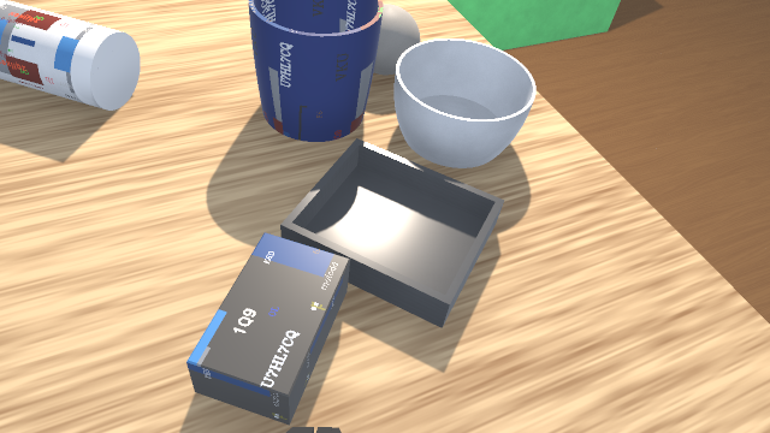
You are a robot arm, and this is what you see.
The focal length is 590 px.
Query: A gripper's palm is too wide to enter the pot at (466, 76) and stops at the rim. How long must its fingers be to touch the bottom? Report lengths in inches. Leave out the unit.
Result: 2
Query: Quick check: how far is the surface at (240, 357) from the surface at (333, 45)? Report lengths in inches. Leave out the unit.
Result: 8
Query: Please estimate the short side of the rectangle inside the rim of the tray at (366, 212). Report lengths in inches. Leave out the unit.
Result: 3
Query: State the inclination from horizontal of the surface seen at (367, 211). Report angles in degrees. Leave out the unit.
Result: 0
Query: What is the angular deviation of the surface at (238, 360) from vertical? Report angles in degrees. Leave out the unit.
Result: 90
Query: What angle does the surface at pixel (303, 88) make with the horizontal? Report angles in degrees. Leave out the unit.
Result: 87
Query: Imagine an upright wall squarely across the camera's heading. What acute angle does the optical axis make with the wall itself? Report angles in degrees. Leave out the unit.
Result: 43
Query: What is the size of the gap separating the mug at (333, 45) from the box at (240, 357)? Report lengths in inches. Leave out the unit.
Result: 5
